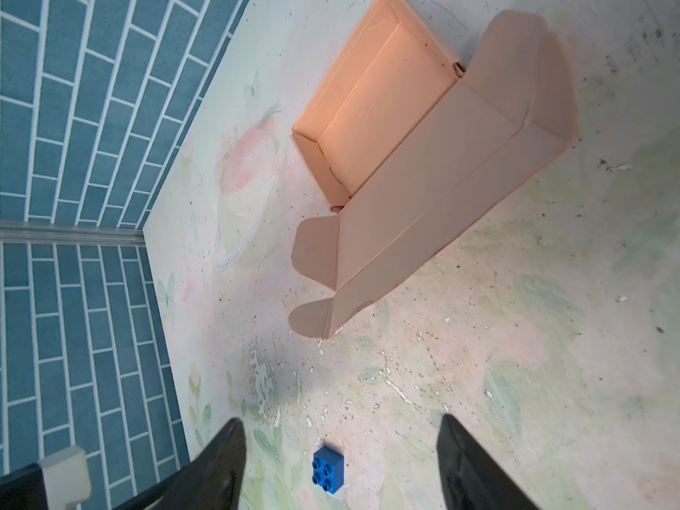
**Find the depth of the spot at pixel [549, 199].
[A] 10.0 centimeters
[B] 21.2 centimeters**
B

**Find the depth of the spot at pixel [672, 257].
[A] 17.3 centimeters
[B] 9.5 centimeters
[C] 5.2 centimeters
[D] 31.4 centimeters**
A

**Find the depth of the spot at pixel [24, 304].
[A] 58.3 centimeters
[B] 117.7 centimeters
[C] 237.4 centimeters
[D] 28.9 centimeters**
A

**Find the depth of the spot at pixel [667, 351].
[A] 17.3 centimeters
[B] 36.1 centimeters**
A

**Find the depth of the spot at pixel [662, 44].
[A] 4.5 centimeters
[B] 11.4 centimeters
[C] 7.2 centimeters
[D] 18.0 centimeters**
D

